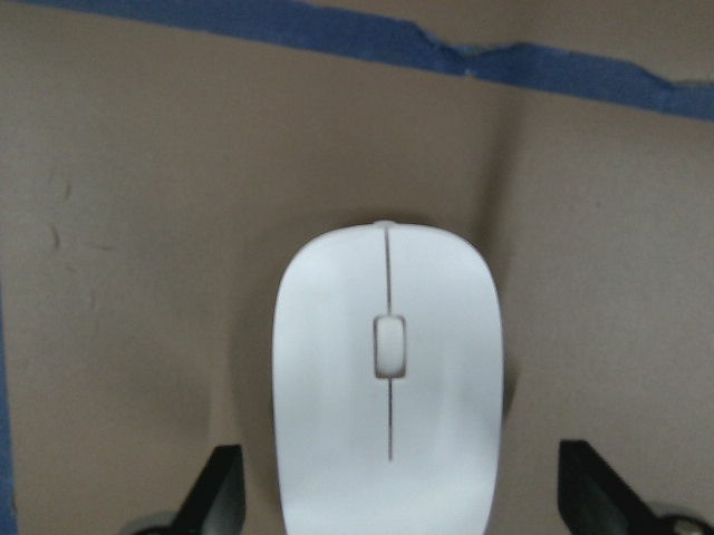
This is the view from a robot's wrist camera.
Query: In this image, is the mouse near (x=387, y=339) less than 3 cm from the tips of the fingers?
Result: no
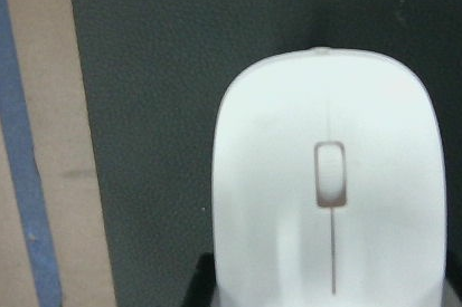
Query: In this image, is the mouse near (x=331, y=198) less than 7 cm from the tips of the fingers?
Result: yes
